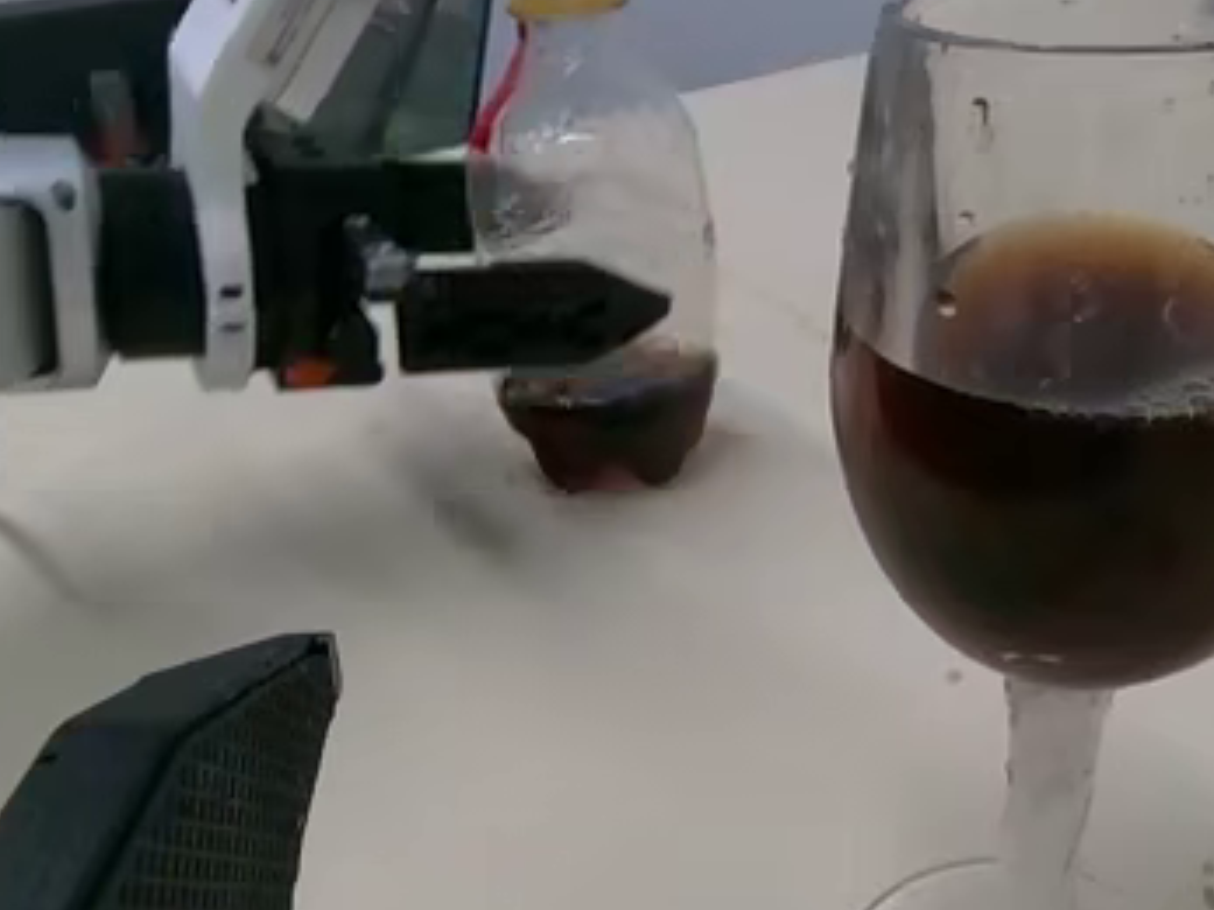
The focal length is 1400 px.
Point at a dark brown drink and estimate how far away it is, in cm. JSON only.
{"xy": [1093, 530], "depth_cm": 16.0}
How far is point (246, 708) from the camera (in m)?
0.084
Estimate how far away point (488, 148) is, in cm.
36.1
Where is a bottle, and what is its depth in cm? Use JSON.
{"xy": [589, 169], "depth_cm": 35.5}
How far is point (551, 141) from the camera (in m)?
0.352
